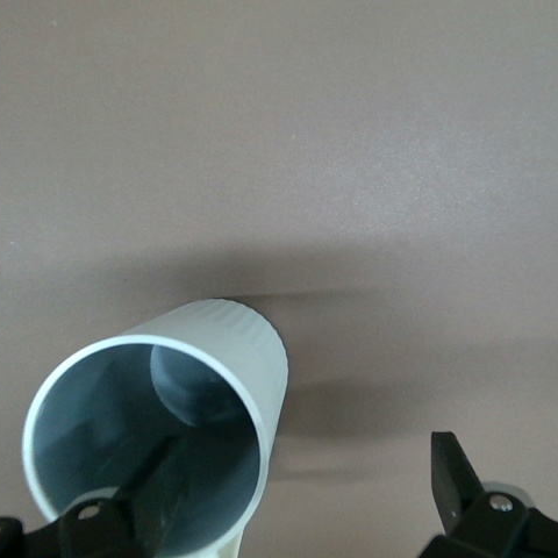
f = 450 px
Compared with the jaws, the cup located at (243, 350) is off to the left.
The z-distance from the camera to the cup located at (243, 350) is 18.0 centimeters.
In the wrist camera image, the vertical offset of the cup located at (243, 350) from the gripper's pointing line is 3.0 centimeters up.
